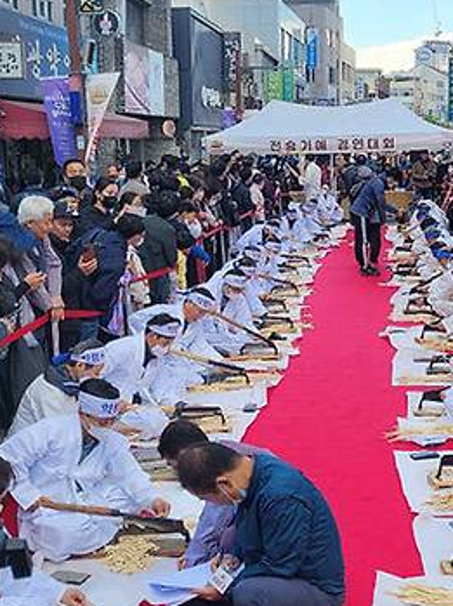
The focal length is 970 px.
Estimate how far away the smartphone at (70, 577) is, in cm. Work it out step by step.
Edges: (50, 574), (88, 580)
True span across the view ≈ 19.0 cm
Span in the image = √((88 − 50)² + (580 − 574)²) = 38 px
Depth = focal length × true span / span in the image = 970 × 19.0 / 38 = 485.0 cm
